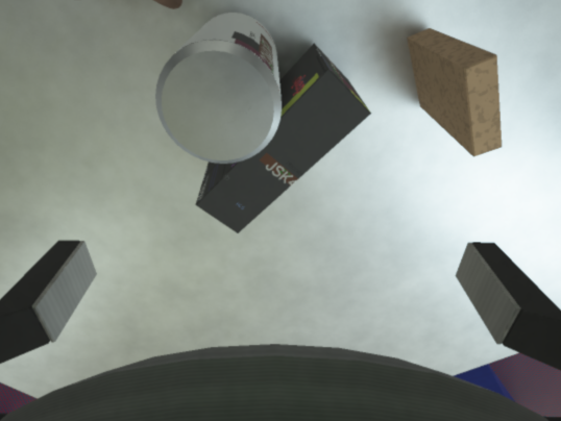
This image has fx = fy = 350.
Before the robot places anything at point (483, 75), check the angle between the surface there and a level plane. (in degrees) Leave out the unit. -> 0
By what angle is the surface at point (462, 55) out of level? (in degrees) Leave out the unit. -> 90
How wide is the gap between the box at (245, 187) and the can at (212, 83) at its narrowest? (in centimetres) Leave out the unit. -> 0.5
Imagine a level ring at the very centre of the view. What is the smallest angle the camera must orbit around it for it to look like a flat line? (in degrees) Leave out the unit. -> 55
